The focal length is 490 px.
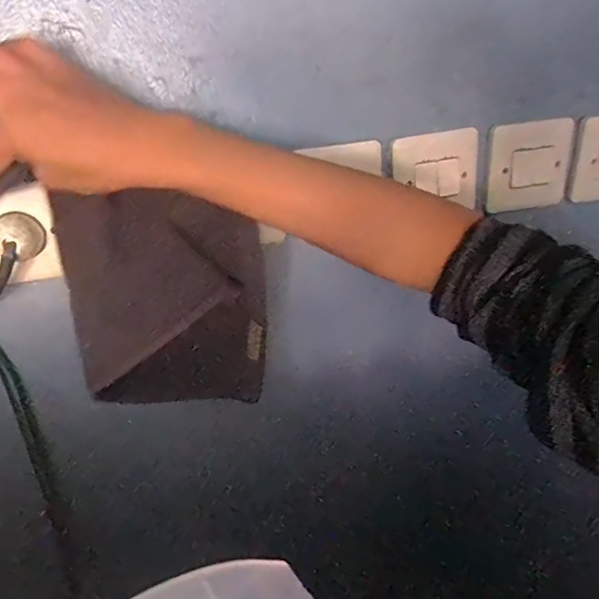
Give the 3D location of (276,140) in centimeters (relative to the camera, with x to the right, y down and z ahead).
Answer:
(-1.9, -13.1, 40.2)

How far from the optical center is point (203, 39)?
0.365 metres

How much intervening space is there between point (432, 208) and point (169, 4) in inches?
9.54

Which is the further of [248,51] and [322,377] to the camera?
[322,377]

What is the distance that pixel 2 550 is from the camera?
43.4 cm

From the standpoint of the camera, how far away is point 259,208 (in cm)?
32.5

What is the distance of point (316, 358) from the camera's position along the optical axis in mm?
472

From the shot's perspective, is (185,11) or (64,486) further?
(64,486)

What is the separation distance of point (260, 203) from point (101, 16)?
183 millimetres

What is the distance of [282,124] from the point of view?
1.295 feet

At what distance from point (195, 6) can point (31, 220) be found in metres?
0.203

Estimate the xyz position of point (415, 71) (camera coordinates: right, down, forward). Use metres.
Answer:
(0.098, -0.194, 0.413)

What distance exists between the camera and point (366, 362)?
0.464 metres

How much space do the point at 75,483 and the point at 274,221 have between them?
12.82 inches

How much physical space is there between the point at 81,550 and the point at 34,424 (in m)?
0.124

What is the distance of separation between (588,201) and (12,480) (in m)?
0.610

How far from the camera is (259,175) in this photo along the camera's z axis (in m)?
0.320

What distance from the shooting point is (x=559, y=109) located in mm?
461

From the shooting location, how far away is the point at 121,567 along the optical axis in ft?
1.475

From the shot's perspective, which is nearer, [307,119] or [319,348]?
[307,119]

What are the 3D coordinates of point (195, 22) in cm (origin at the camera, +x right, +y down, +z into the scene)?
(-7.7, -20.6, 36.1)
